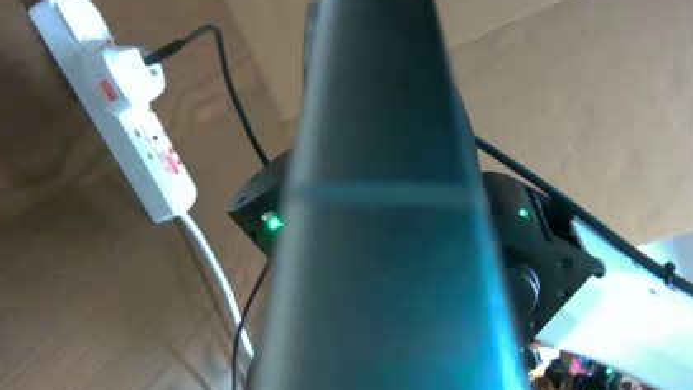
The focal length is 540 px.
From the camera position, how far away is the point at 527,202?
0.878 ft

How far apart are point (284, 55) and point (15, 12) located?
0.473 meters

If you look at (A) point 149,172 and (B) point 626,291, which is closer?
(B) point 626,291

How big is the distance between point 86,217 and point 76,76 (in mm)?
122

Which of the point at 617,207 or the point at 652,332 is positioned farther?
the point at 617,207

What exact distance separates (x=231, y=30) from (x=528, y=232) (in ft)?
2.311

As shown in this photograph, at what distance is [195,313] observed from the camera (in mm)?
504

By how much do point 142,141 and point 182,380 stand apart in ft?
0.695

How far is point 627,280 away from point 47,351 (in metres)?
0.350

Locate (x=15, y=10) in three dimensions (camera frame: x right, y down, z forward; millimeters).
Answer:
(-262, -146, 436)

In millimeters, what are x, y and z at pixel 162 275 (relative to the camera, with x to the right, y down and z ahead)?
(-165, 72, 482)

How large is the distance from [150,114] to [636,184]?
0.695 meters

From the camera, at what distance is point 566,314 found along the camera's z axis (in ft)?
0.830

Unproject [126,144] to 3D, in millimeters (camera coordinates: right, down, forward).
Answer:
(-192, -43, 475)

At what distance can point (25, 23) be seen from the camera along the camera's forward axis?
44.2cm

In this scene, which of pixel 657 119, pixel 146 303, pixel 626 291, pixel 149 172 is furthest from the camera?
pixel 657 119

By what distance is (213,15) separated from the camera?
799mm

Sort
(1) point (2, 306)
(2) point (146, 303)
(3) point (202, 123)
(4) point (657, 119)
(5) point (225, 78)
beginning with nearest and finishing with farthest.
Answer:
(1) point (2, 306) < (2) point (146, 303) < (3) point (202, 123) < (5) point (225, 78) < (4) point (657, 119)

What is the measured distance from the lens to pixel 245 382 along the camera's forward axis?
531mm

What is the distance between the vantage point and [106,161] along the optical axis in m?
0.468

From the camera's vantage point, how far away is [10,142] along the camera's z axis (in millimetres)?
384

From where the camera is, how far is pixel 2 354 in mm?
321

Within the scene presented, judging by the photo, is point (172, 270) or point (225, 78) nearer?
point (172, 270)
